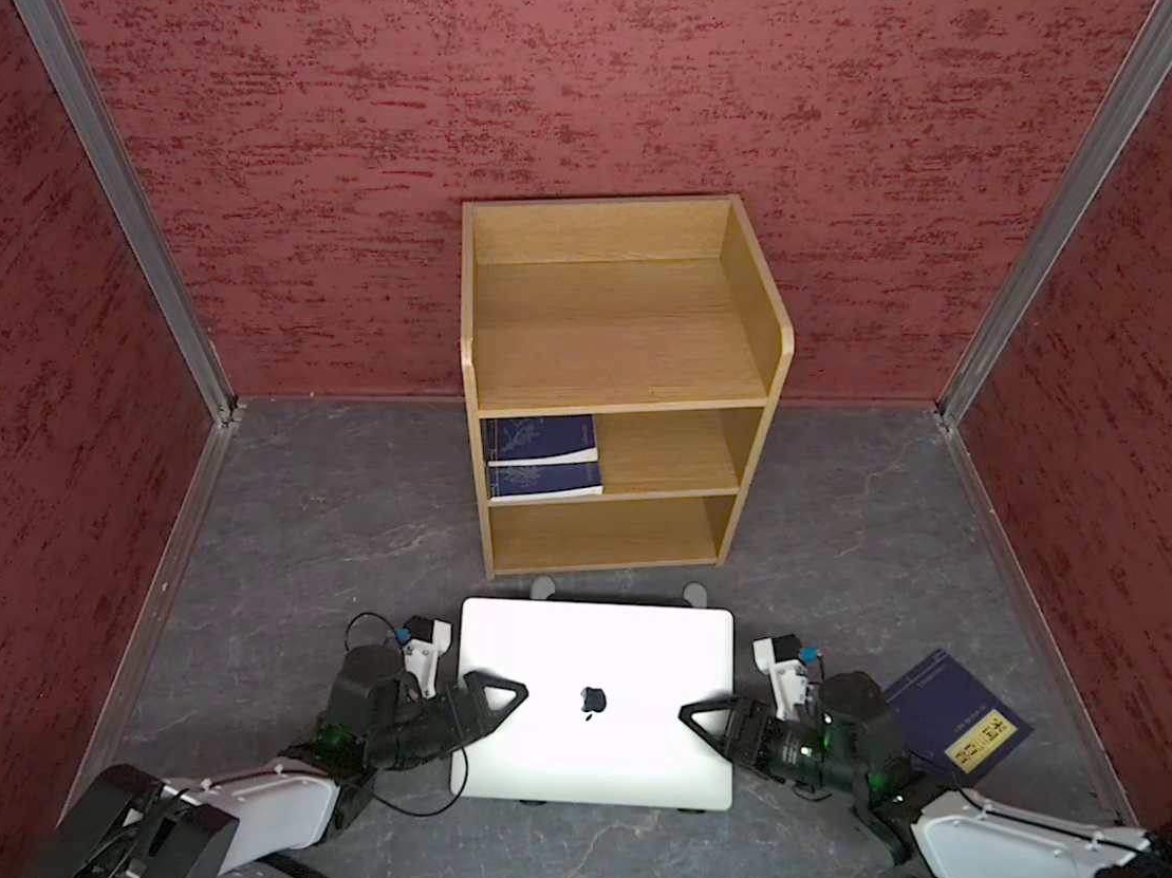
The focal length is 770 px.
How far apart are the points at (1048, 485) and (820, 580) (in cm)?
34.2
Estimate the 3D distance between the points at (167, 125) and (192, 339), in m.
0.328
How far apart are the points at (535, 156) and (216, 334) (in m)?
0.575
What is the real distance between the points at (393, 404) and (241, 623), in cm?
41.5
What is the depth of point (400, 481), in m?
1.138
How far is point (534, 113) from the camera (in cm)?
90.1
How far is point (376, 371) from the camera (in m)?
1.226
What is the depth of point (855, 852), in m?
0.817
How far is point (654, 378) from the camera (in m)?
0.811
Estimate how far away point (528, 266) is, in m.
0.925
